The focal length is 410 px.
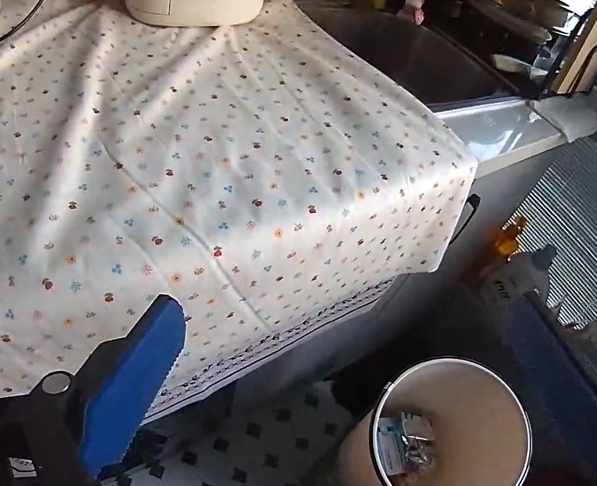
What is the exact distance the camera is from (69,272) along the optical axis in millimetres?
255

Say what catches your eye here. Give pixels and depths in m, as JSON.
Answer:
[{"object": "flowered cloth", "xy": [132, 182], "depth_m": 0.317}]

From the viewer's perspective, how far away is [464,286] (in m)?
1.04

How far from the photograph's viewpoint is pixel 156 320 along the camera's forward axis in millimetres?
104

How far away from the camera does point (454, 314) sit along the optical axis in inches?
43.13

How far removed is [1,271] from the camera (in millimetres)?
238

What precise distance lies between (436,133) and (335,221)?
0.19m

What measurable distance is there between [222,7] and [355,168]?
304 millimetres

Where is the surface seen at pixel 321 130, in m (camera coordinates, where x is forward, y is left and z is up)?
(0.413, -0.023, 0.115)

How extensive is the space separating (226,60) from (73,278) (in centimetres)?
32.7

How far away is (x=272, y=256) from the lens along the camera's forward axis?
334 millimetres

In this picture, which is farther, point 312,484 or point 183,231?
point 312,484

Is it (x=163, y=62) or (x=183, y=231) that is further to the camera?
(x=163, y=62)

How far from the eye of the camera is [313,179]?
36.5cm

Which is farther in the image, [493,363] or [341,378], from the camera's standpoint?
[341,378]

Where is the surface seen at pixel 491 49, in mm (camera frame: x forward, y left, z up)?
(656, -363, 362)

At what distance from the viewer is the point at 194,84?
1.369ft

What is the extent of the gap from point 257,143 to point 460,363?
0.41 metres
